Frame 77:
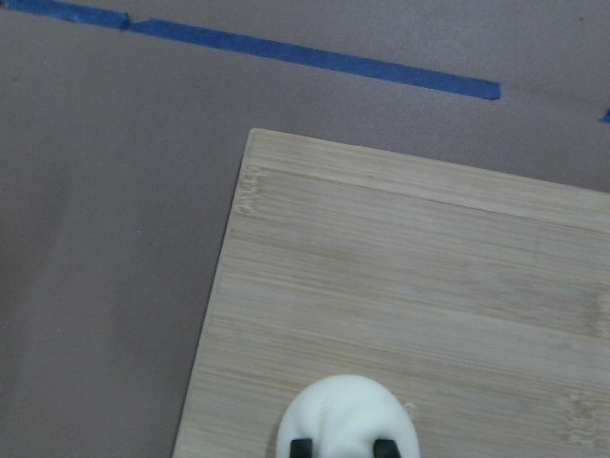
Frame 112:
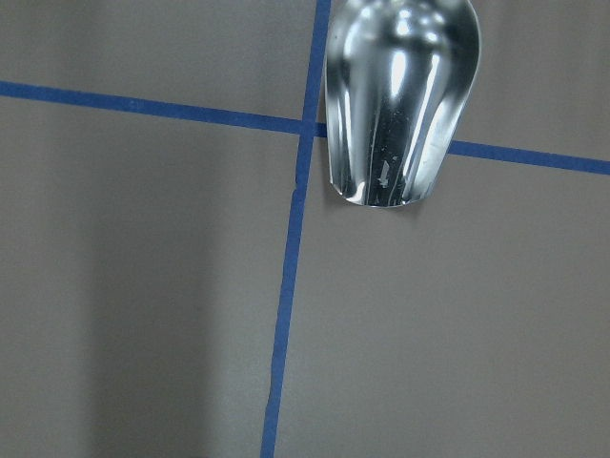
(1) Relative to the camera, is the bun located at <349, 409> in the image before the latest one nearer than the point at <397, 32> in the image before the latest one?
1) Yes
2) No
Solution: 1
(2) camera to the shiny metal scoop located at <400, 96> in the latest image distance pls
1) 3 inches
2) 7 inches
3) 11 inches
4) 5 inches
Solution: 3
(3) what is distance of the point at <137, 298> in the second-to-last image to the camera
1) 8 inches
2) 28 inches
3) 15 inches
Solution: 1
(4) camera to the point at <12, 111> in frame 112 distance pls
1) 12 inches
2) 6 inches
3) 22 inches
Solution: 1
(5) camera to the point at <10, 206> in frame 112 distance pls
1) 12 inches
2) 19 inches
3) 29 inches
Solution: 1
